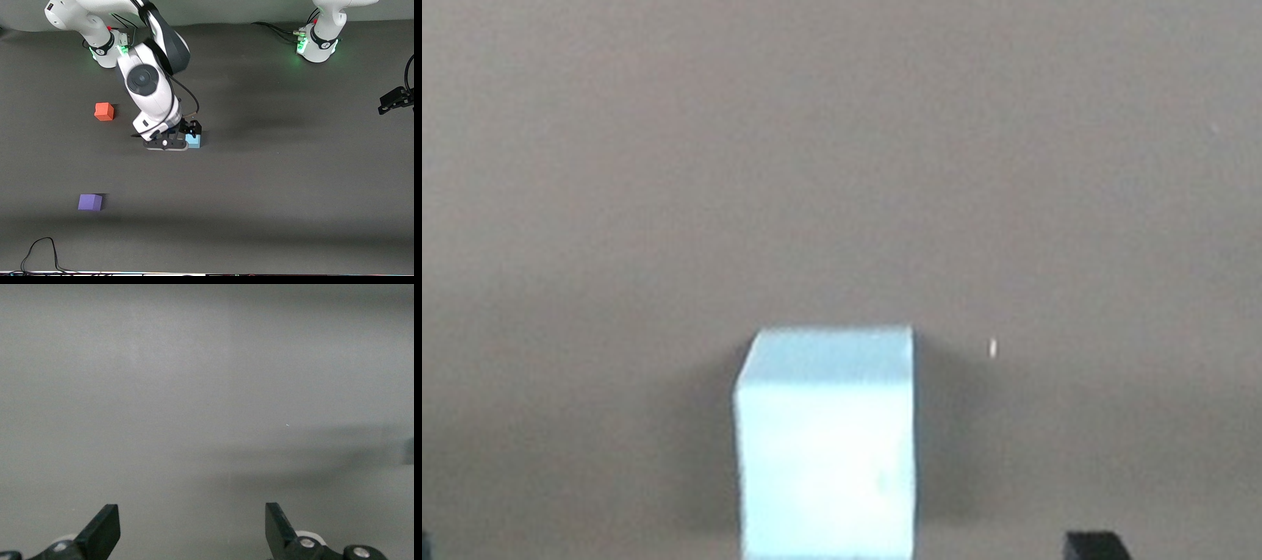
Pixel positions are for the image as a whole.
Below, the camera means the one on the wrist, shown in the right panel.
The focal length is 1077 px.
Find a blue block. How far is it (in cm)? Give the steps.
Location: (831, 444)
Opposite edges: (733, 447), (916, 447)
Apparent size = 916 − 733 = 183 px
Physical size ≈ 5.8 cm
Depth = focal length × physical size / apparent size = 1077 × 5.8 / 183 = 34.1 cm
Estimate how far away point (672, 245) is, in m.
0.393
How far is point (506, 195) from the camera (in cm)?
39.4
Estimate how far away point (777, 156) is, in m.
0.385
